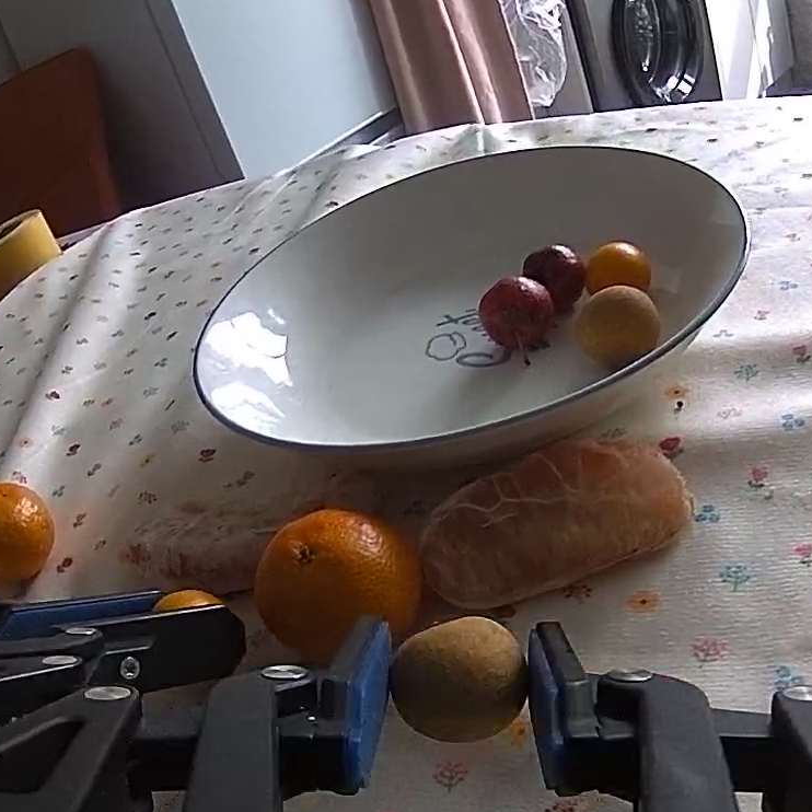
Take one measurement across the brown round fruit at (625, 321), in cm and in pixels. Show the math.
Real span ≈ 2.8 cm
Opposite edges: (580, 344), (655, 307)
Span in pixels = √((655 − 580)² + (344 − 307)²) = 84 px
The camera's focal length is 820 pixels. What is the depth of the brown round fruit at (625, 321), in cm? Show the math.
Distance from the camera = focal length × real span ÷ span in pixels = 820 × 2.8 ÷ 84 = 27.3 cm
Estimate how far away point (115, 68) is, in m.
1.037
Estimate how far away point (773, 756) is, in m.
0.083
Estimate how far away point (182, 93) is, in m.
0.998
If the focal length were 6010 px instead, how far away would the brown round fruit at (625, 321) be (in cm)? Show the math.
Distance from the camera = focal length × real span ÷ span in pixels = 6010 × 2.8 ÷ 84 = 200.3 cm
